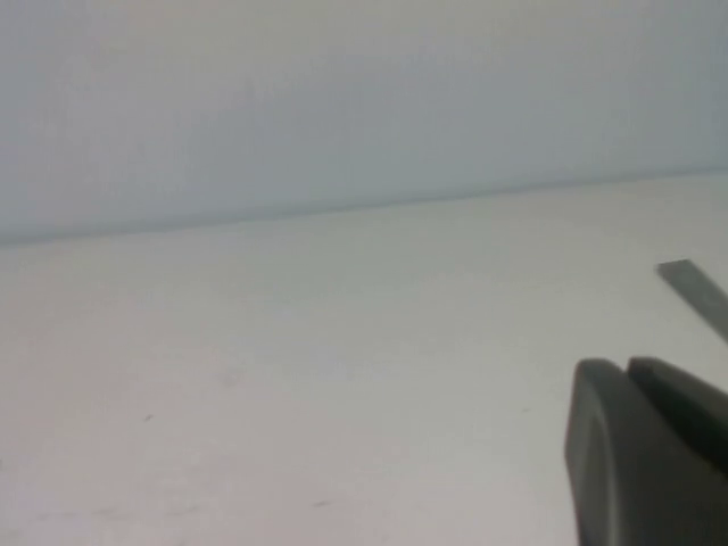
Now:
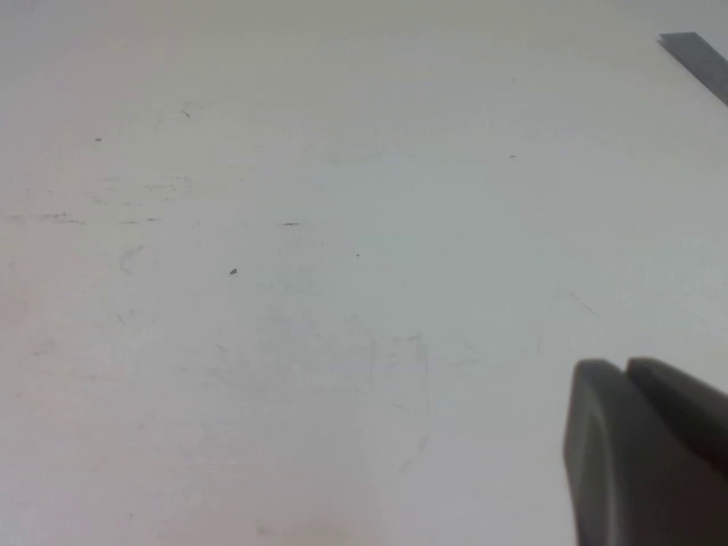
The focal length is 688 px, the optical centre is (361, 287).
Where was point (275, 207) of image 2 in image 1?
[329, 478]
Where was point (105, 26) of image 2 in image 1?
[172, 293]
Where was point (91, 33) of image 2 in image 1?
[160, 301]
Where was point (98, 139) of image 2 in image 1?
[169, 413]
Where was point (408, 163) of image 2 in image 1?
[448, 422]
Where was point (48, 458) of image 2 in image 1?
out of view
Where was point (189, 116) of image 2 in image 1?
[248, 383]
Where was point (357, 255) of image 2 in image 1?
[408, 529]
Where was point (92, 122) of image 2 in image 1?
[164, 395]
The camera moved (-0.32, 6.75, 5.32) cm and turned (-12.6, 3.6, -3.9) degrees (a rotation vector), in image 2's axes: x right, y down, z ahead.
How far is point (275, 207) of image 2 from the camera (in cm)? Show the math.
Same point in image 1: (329, 478)
Lens distortion: small
With the camera's turn undone = (329, 478) rotated by (12.6, -3.6, 3.9) degrees = (280, 319)
Parallax in y = 319 - 207 = 112 px
Pixels from centre = 319 - 287 = 32 px
Depth = (focal length * move down - pixels from centre * move ahead) / parallax = (688 * 6.75 - 32 * 5.32) / 112 = (4644 - 170.24) / 112 = 4473.76 / 112 = 39.9 cm
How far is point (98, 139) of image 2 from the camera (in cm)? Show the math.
Same point in image 1: (169, 413)
Lens distortion: small
With the camera's turn undone = (169, 413) rotated by (12.6, -3.6, 3.9) degrees = (121, 246)
Parallax in y = 246 - 139 = 107 px
Pixels from centre = 246 - 287 = -41 px
Depth = (focal length * move down - pixels from centre * move ahead) / parallax = (688 * 6.75 - (-41) * 5.32) / 107 = (4644 - (-218.12)) / 107 = 4862.12 / 107 = 45.4 cm
